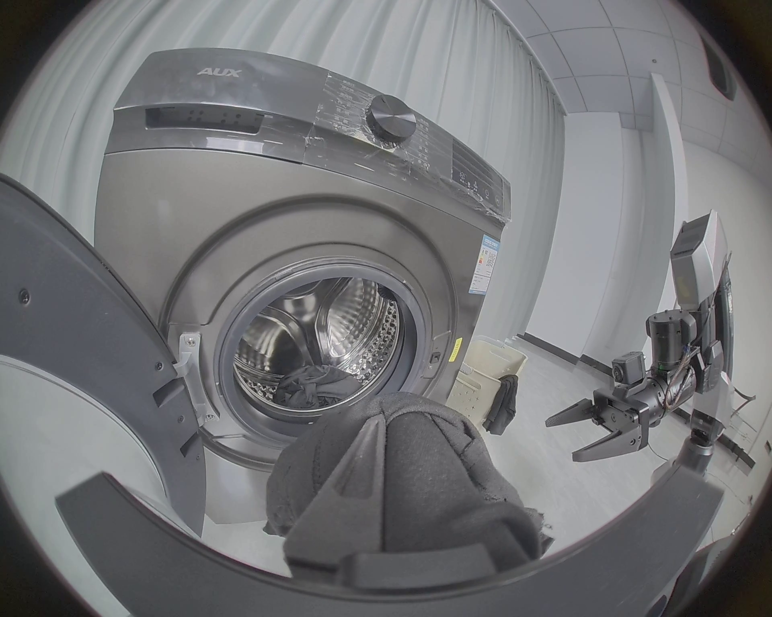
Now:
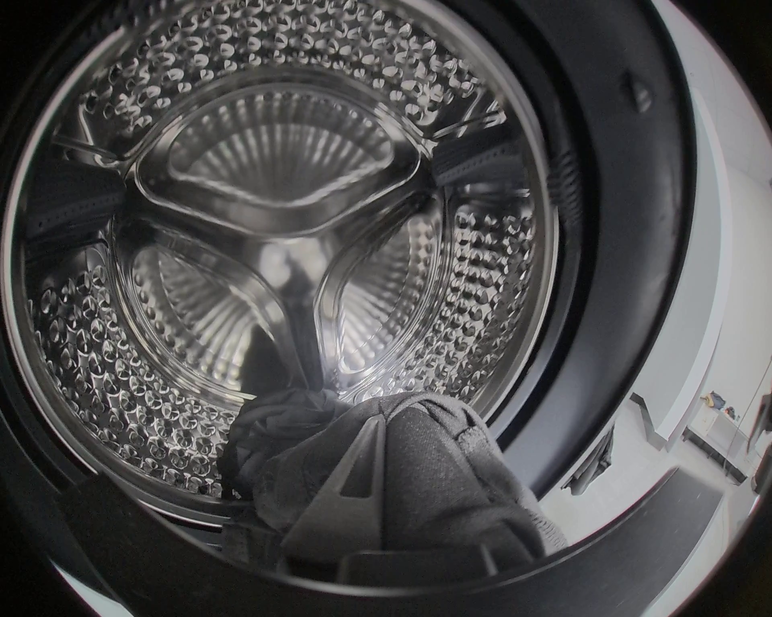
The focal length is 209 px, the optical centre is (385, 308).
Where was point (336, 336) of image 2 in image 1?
[327, 337]
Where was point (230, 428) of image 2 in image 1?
[275, 390]
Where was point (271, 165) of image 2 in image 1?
hidden
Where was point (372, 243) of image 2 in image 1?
[339, 287]
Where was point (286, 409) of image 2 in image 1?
[305, 373]
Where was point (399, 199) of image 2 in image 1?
hidden
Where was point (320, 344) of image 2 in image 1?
[319, 341]
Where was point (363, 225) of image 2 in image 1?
[333, 280]
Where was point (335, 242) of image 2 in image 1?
[320, 291]
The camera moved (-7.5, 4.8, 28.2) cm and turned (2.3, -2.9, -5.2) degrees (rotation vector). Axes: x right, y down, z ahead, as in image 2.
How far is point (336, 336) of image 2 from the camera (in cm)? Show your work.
Match in image 1: (327, 337)
Lens distortion: small
Corrected for the turn = (327, 337) rotated by (-2.3, 2.9, 5.2) degrees = (335, 340)
Shift in y = 340 − 336 = 4 px, too small to triangulate
Depth by eye ≈ 30.8 cm
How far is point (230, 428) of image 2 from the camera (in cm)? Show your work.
Match in image 1: (275, 390)
Lens distortion: too large to triangulate
Depth by eye ≈ 22.4 cm
